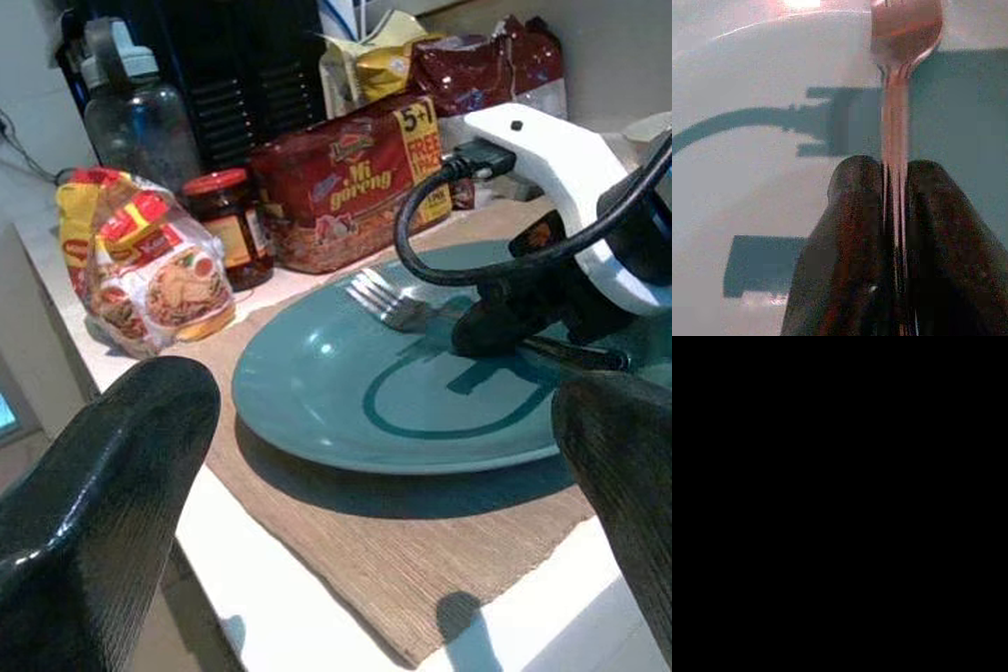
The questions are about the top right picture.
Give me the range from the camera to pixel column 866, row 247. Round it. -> 6 cm
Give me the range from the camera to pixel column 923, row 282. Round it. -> 7 cm
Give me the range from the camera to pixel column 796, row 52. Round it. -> 11 cm
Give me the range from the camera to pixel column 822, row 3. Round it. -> 11 cm
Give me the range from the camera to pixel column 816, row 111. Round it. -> 13 cm
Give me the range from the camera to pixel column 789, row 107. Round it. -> 13 cm
